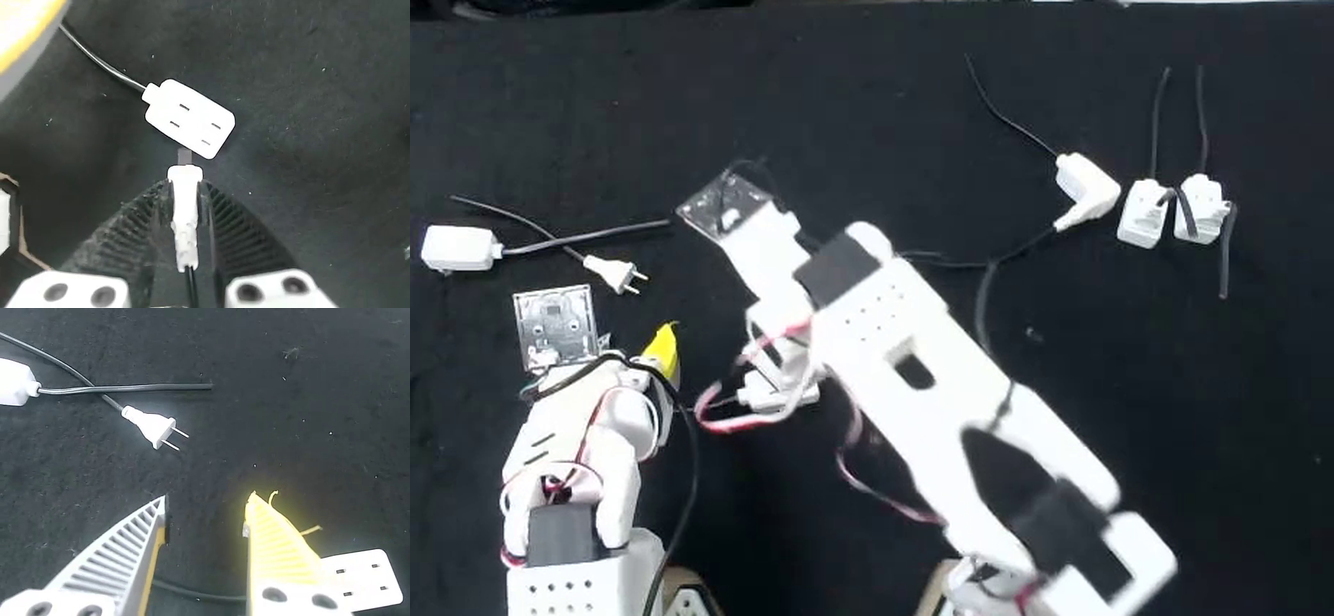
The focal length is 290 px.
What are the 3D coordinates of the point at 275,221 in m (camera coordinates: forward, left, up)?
(0.213, -0.054, -0.053)

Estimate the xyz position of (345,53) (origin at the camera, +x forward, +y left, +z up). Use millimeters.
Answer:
(174, -86, 57)

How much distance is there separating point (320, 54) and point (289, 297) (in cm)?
14.7

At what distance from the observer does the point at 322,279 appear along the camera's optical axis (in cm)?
22.8

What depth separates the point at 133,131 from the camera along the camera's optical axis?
0.634 ft

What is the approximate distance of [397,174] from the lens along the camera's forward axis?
0.651ft

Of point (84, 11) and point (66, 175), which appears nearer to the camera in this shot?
point (84, 11)

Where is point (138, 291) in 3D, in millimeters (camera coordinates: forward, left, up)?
(82, 18, -40)

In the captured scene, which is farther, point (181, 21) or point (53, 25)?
point (181, 21)

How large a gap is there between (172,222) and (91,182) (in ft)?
0.346

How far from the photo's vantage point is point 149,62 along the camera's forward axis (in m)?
0.179

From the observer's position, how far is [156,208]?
0.110 meters

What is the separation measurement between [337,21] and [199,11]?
0.261 ft

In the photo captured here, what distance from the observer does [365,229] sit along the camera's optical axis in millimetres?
213

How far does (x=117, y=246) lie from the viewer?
91 mm

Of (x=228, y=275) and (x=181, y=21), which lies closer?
(x=228, y=275)

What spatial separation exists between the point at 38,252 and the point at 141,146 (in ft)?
0.405

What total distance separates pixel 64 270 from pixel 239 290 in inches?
1.91

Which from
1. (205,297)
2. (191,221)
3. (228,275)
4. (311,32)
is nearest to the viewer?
(228,275)

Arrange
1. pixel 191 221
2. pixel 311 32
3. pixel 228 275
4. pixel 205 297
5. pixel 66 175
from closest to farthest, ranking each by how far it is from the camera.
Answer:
pixel 228 275 → pixel 191 221 → pixel 311 32 → pixel 66 175 → pixel 205 297

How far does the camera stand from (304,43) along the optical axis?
0.173 meters

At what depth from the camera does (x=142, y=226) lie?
10.0 centimetres

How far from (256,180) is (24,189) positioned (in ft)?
0.542
